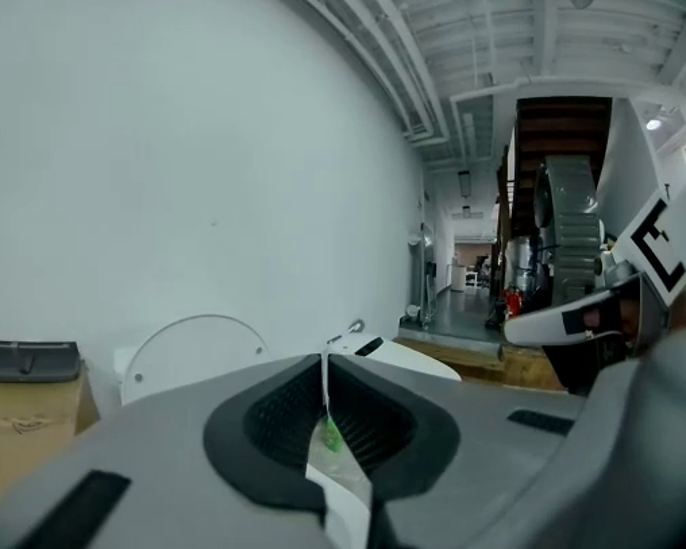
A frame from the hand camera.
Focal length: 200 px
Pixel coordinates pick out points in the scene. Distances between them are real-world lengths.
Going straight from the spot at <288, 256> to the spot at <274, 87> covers 2.6ft.
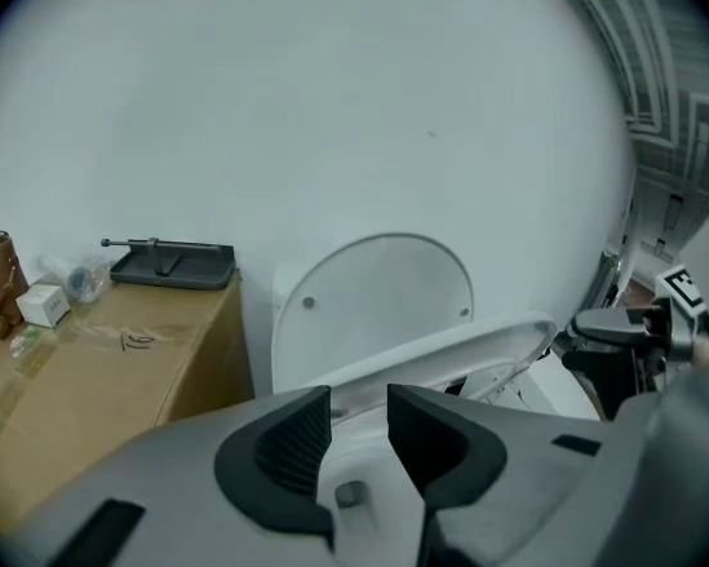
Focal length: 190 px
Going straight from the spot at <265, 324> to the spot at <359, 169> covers 1.5ft.
